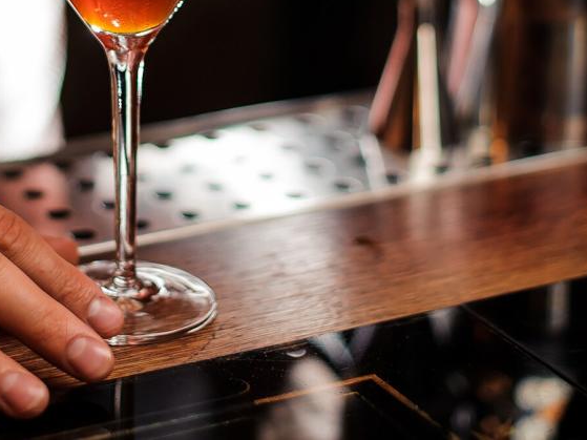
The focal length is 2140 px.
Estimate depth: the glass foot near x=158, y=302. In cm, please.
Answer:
The camera is 67.5 cm from the glass foot near x=158, y=302.
